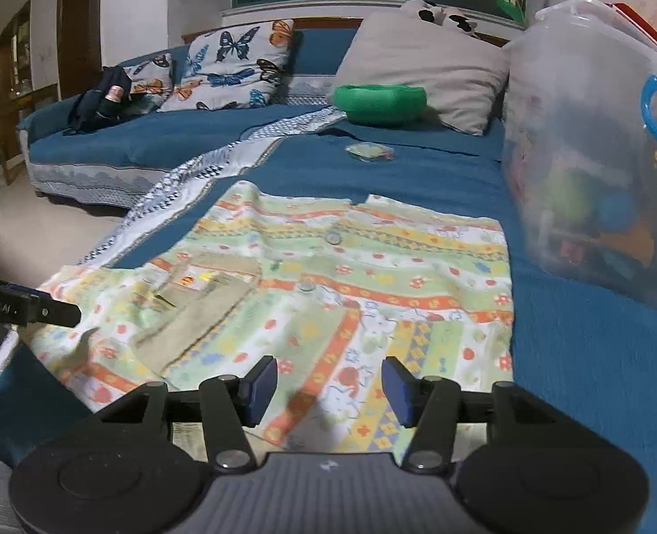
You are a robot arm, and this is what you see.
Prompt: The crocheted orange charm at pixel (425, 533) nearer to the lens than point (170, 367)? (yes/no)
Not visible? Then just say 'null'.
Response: null

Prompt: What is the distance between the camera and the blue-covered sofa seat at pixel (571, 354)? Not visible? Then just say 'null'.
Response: Roughly 19.7 cm from the viewpoint.

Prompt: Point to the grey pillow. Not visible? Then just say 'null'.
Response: (430, 62)

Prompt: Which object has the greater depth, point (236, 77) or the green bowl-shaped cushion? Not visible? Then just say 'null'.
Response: Looks like point (236, 77).

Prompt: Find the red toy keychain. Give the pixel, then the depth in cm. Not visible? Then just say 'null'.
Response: null

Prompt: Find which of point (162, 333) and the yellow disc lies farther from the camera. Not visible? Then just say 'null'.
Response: null

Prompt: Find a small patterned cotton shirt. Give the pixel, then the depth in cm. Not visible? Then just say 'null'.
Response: (338, 287), 25.1 cm

